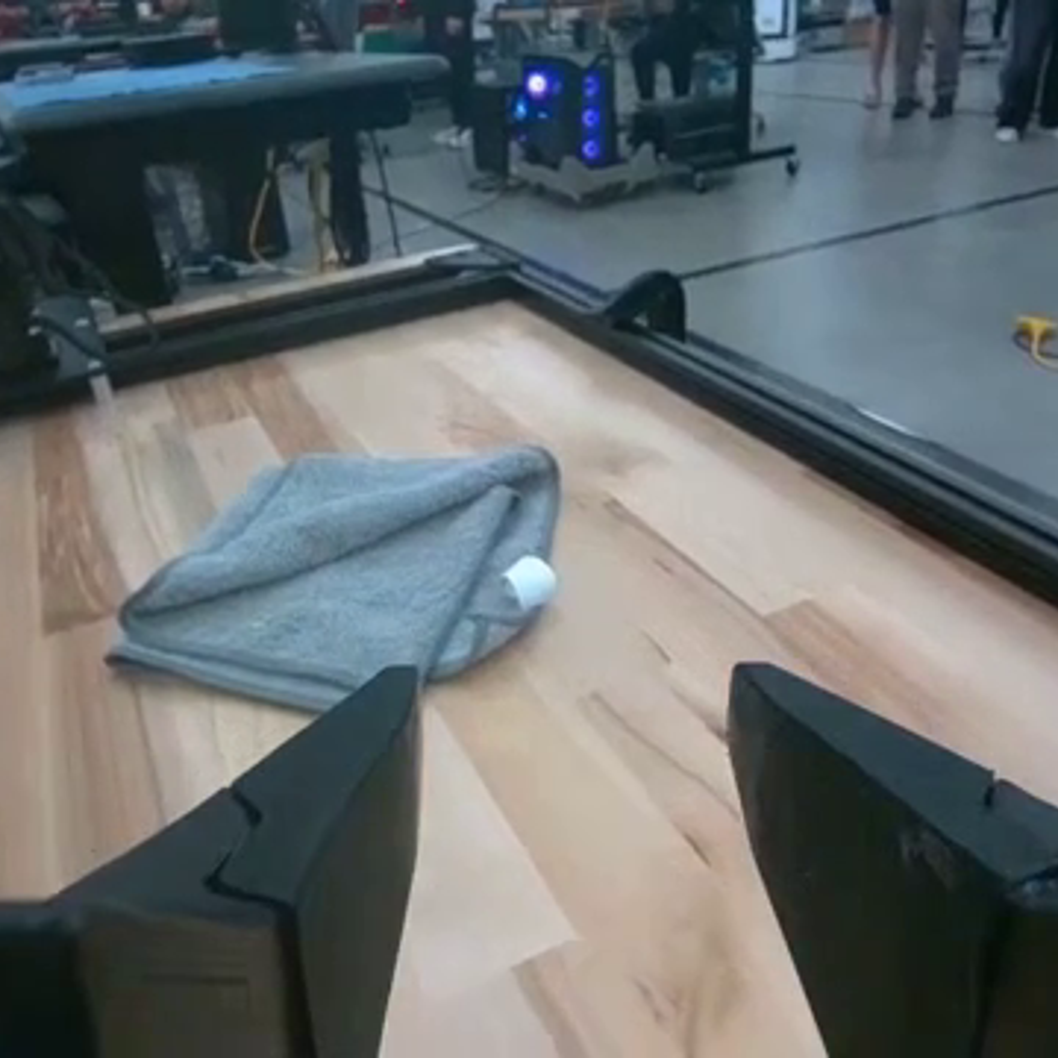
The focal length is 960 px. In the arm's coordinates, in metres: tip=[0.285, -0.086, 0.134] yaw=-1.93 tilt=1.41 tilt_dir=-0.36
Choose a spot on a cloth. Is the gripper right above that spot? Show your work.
Cloth: at (336, 586)
Where the gripper would land: below the image
Offset right in the image ≈ -0.079 m
Offset up in the image ≈ 0.250 m
Image right, in the arm's axes = (cos(yaw), sin(yaw)) = (cos(-1.93), sin(-1.93)) = (-0.352, -0.936)
Image up, in the arm's axes = (-sin(yaw), cos(yaw)) = (0.936, -0.352)
Move = offset right * image right + offset up * image up = -0.079 * (-0.352, -0.936) + 0.250 * (0.936, -0.352) = (0.262, -0.014) m
Target = tip + move = (0.285, -0.086) + (0.262, -0.014) = (0.547, -0.100) m
Distance to move = sqrt(0.262^2 + (-0.014)^2) = 0.262 m
Lined up (within 0.02 m)? 0.262 >= 0.02, so no
